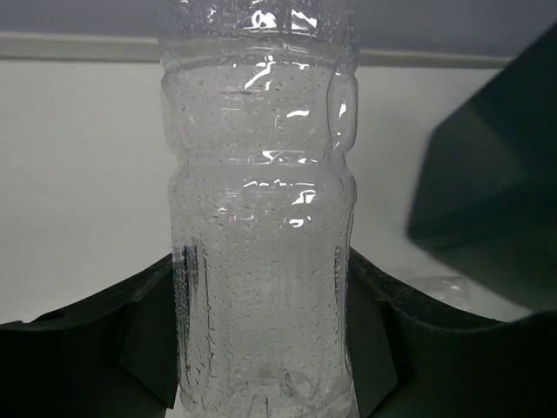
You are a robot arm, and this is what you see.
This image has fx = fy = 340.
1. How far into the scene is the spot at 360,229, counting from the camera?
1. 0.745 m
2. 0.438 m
2
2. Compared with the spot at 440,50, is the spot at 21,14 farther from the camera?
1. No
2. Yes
1
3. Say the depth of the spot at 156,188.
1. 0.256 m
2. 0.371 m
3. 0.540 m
2
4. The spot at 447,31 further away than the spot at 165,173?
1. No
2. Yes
2
